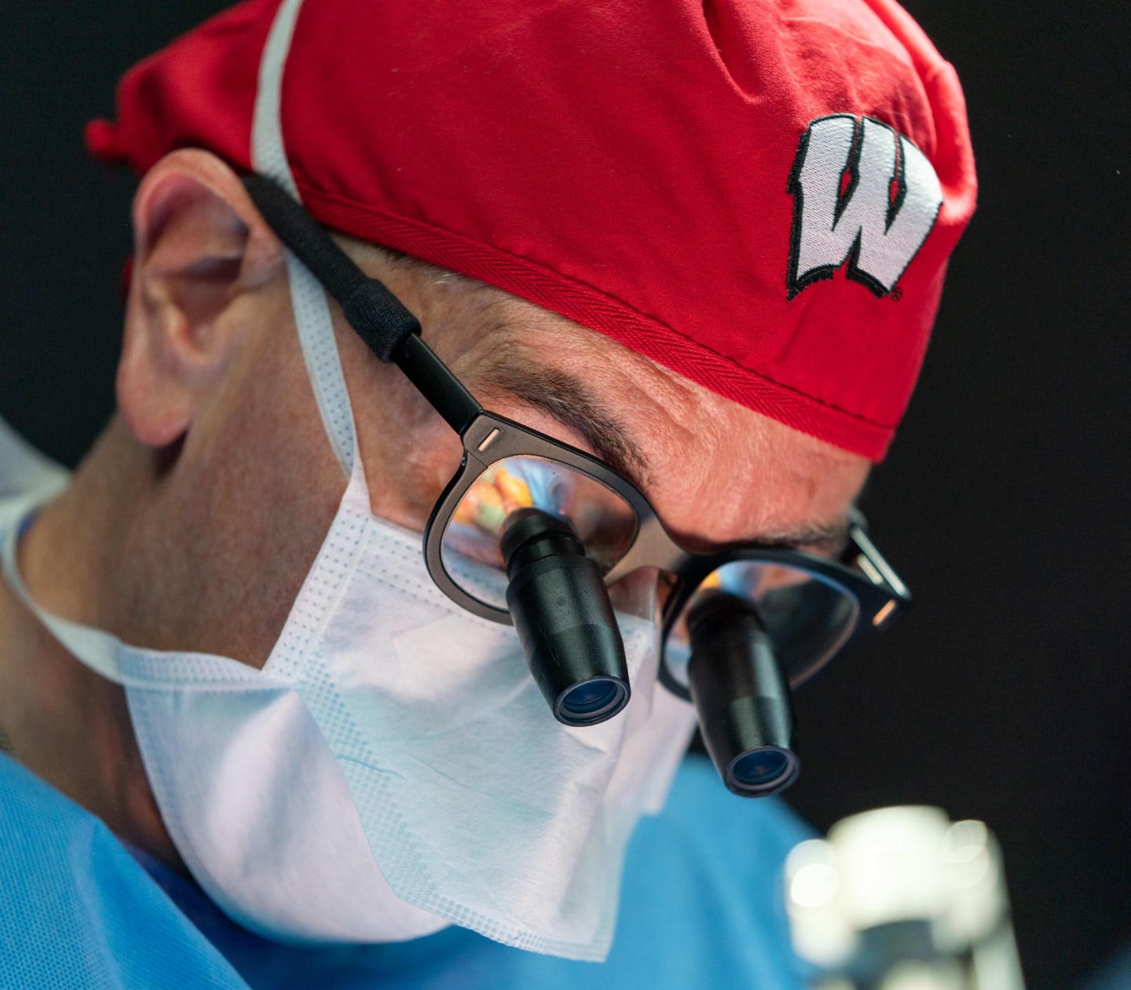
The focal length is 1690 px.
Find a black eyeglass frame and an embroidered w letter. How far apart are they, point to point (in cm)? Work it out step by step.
Black eyeglass frame: at (528, 442), depth ≈ 36.6 cm
Embroidered w letter: at (858, 203), depth ≈ 36.6 cm
Gap in the image plane ≈ 8.8 cm
Depth gap = 36.6 - 36.6 = 0.0 cm
Straight-line distance = √(gap in the image plane² + depth gap²) = √(8.8² + 0.0²) = 8.8 cm
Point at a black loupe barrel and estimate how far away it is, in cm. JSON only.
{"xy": [563, 617], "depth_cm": 35.9}
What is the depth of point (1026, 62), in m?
0.412
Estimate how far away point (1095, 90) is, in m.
0.396
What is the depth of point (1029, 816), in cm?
50.8
